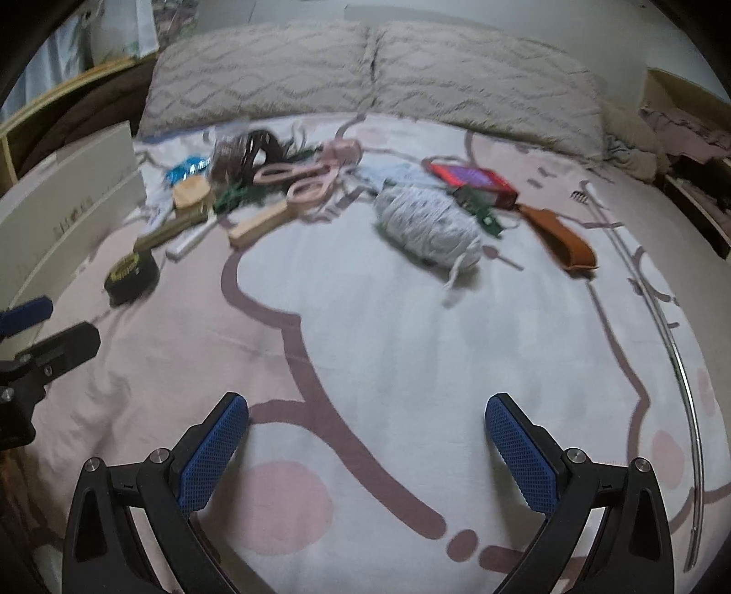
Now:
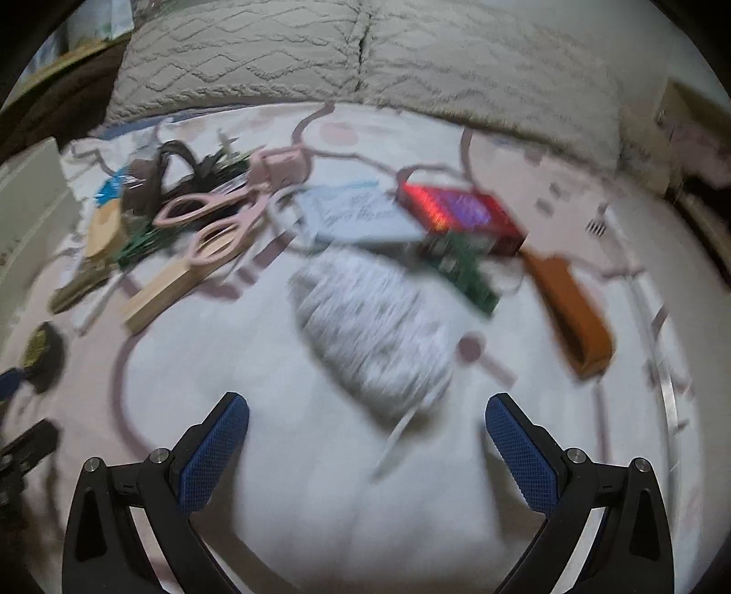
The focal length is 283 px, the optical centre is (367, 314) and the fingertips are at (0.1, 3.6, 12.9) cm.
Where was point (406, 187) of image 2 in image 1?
[432, 164]
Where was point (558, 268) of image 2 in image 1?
[547, 215]
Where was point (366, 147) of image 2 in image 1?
[395, 145]
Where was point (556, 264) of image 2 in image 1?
[546, 213]
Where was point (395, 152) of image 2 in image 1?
[417, 148]
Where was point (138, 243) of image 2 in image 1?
[233, 196]
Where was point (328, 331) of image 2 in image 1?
[407, 217]
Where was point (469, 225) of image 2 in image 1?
[478, 185]
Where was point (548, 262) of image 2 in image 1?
[539, 211]
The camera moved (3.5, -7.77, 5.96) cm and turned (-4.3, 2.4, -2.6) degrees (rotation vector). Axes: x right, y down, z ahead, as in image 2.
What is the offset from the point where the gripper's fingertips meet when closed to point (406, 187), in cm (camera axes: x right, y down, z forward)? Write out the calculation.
Same point in image 1: (432, 164)
Lens distortion: too large to triangulate
Depth ≈ 18.1 cm
Right of the camera ≈ 2.7 cm
Down from the camera ≈ -8.9 cm
From the fingertips = (right, down, depth) − fingertips = (2.7, -8.9, 18.1) − (0.1, 3.6, 12.9) = (2.6, -12.5, 5.2) cm
Between the fingers? no
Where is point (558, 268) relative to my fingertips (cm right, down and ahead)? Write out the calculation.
Same point in image 1: (547, 215)
Lens distortion: too large to triangulate
Depth ≈ 17.4 cm
Right of the camera ≈ 14.2 cm
Down from the camera ≈ -3.4 cm
From the fingertips = (right, down, depth) − fingertips = (14.2, -3.4, 17.4) − (0.1, 3.6, 12.9) = (14.1, -7.0, 4.5) cm
Between the fingers? no
